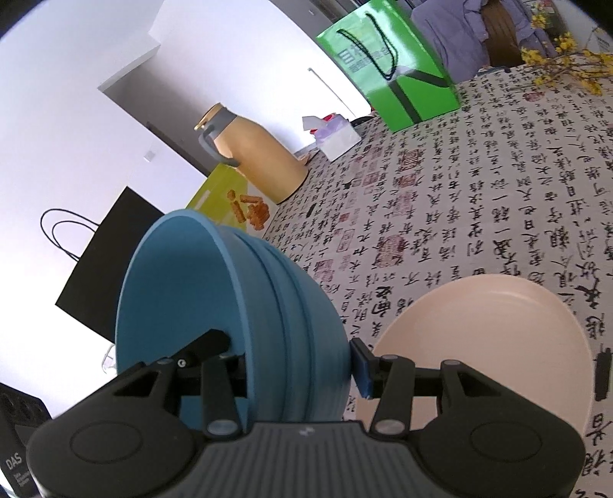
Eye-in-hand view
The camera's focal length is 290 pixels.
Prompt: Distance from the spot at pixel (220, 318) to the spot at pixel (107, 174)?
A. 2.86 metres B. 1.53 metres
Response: A. 2.86 metres

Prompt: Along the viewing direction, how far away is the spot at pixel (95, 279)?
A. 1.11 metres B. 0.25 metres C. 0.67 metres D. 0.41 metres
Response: D. 0.41 metres

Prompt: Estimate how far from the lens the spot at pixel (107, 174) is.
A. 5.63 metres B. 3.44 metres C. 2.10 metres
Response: C. 2.10 metres

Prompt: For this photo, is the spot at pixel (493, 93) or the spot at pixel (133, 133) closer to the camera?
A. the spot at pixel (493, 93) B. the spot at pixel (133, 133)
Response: A. the spot at pixel (493, 93)

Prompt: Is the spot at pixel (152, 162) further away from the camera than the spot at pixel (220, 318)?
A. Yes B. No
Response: A. Yes

